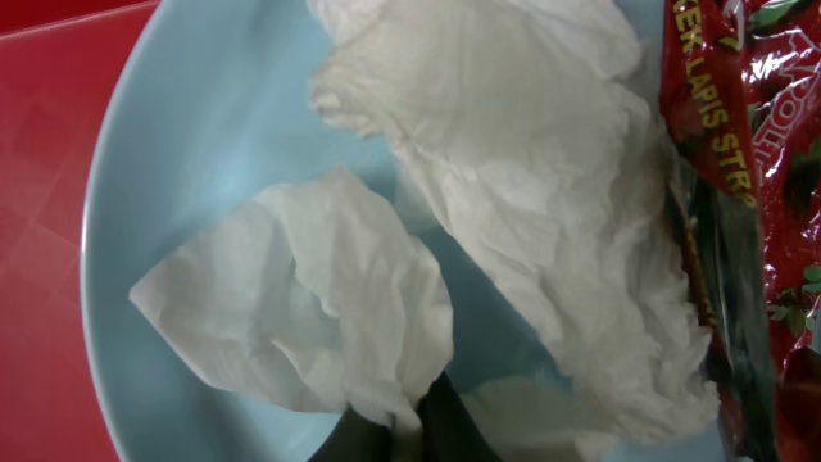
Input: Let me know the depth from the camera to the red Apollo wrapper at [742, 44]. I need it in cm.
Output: 7.7
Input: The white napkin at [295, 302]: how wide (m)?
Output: 0.058
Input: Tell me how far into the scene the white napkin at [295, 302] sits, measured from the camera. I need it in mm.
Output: 90
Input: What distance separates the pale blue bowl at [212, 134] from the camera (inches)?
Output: 3.5
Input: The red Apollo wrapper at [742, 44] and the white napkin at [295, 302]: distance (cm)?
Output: 10.1
